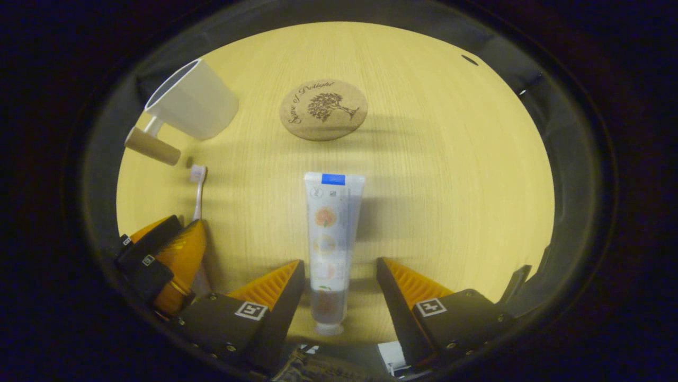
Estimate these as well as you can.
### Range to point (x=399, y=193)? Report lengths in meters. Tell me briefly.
Point (x=399, y=193) lies at roughly 0.130 m from the camera.

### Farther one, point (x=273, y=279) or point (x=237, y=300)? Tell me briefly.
When point (x=273, y=279) and point (x=237, y=300) are compared by camera distance, the farther is point (x=273, y=279).

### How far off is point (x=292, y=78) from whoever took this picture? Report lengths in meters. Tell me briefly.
The depth of point (x=292, y=78) is 0.139 m.

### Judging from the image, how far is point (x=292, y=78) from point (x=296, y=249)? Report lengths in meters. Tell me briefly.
The distance from point (x=292, y=78) to point (x=296, y=249) is 0.200 m.

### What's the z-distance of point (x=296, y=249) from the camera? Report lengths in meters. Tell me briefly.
Point (x=296, y=249) lies at roughly 0.130 m from the camera.

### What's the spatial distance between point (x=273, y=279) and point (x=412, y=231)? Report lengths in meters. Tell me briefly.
distance from point (x=273, y=279) to point (x=412, y=231) is roughly 0.112 m

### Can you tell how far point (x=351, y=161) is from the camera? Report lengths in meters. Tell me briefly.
Point (x=351, y=161) has a depth from the camera of 0.132 m.

